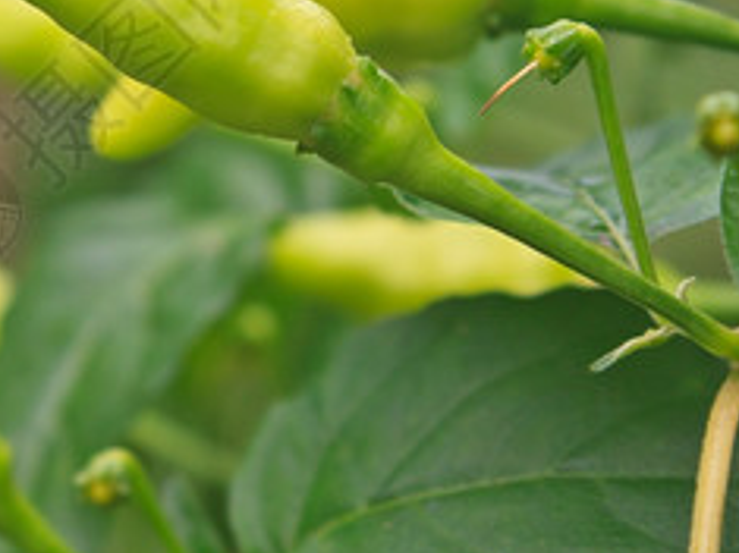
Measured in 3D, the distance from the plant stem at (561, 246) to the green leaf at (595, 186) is 2.4 centimeters.
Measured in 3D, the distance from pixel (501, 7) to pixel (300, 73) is 3.9 centimeters.
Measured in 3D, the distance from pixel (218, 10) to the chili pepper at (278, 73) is 0.7 centimeters.
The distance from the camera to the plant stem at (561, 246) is 16.1 centimeters.
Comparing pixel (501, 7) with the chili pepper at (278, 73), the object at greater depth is pixel (501, 7).
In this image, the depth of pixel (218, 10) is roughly 16.6 centimeters.
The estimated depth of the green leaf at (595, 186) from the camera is 18.3 centimeters.
